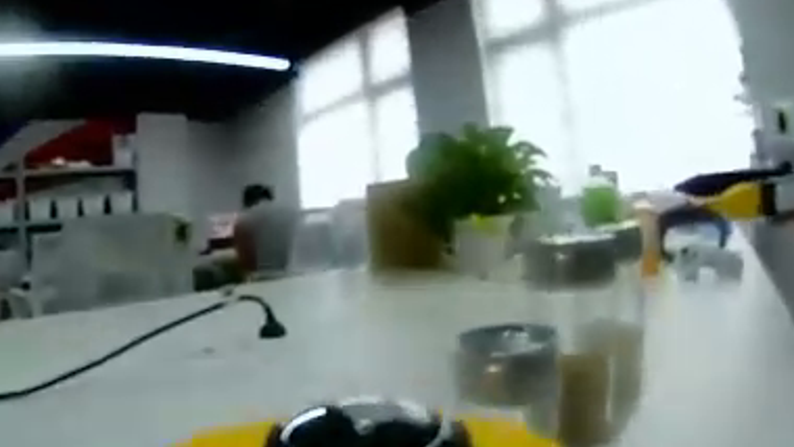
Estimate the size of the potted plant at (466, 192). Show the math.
True size ≈ 33.5 cm
Opposite edges: (436, 235), (511, 129)
Apparent size = √((511 - 436)² + (235 - 129)²) = 130 px
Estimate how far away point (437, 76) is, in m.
3.113
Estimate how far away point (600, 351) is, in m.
0.212
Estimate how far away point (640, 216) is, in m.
0.705
